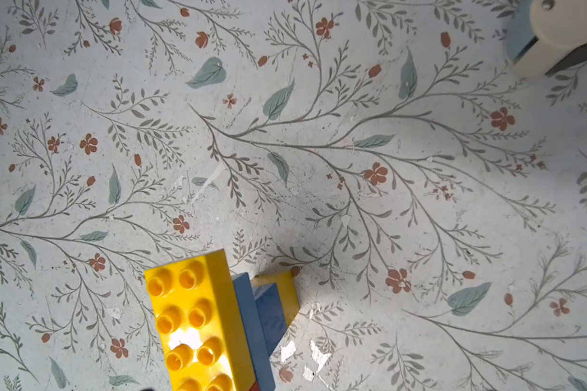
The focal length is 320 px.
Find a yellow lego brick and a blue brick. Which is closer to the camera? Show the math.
Yellow lego brick: pixel (189, 287), depth: about 14.2 cm
Blue brick: pixel (240, 281), depth: about 16.8 cm
Compare the depths: 14.2 < 16.8
Closer to the camera: yellow lego brick
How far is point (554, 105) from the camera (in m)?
0.214
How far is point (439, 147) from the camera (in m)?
0.229
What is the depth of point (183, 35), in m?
0.254
